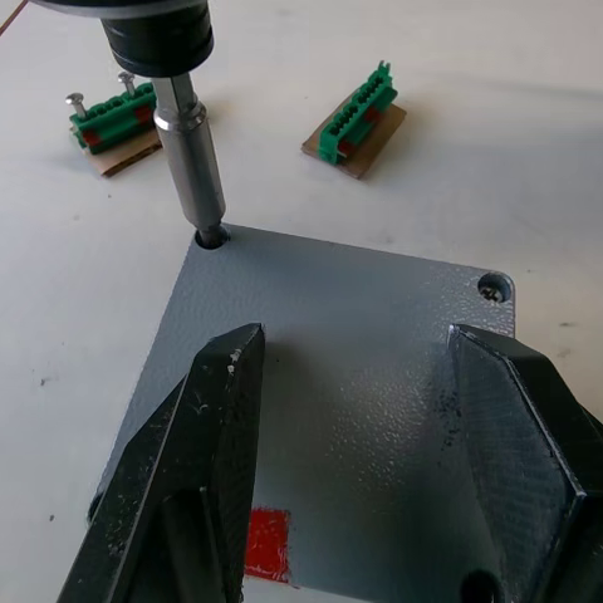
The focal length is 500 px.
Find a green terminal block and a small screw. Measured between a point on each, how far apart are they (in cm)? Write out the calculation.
Green terminal block: pixel (347, 131), depth ≈ 18.9 cm
Small screw: pixel (76, 99), depth ≈ 18.3 cm
Gap in the image plane ≈ 10.2 cm
Depth gap = 18.9 − 18.3 = 0.6 cm
Distance = √(gap in the image plane² + depth gap²) = √(10.2² + 0.6²) = 10.2 cm
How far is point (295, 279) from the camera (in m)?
0.10
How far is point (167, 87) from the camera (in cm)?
7.6
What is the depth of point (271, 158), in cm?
20.1
